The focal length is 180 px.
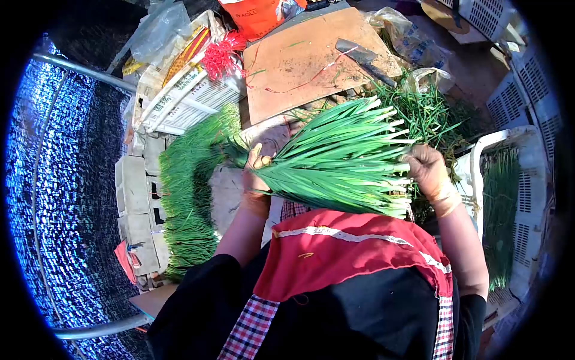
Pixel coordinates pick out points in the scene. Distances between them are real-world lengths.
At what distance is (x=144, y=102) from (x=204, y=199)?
728 mm

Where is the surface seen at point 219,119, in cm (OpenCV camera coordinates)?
(-38.2, -30.8, 94.6)

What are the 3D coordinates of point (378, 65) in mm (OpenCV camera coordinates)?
(288, -349, 459)

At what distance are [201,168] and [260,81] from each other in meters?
0.613

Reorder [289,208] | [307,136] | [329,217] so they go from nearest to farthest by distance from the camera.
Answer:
[329,217] < [307,136] < [289,208]

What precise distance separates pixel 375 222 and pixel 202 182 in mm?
1044

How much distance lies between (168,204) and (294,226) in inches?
48.23

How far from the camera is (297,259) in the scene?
6.75 inches

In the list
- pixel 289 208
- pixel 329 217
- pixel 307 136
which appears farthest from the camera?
pixel 289 208

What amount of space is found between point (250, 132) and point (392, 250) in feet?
2.924

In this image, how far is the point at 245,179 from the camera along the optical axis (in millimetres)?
393

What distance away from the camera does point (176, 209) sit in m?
1.059

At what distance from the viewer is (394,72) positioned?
430mm

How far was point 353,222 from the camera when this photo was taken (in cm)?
20.4

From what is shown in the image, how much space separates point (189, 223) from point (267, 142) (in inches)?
27.03

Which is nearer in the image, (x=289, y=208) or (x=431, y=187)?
(x=431, y=187)

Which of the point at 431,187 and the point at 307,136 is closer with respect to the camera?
the point at 431,187

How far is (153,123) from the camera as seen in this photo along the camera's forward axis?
2.529ft

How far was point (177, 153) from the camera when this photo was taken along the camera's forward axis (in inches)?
41.70

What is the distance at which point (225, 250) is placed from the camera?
33.3 cm

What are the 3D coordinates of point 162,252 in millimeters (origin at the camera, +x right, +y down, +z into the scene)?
(-850, 530, 958)

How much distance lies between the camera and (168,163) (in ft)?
3.587

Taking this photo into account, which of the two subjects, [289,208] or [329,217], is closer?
[329,217]
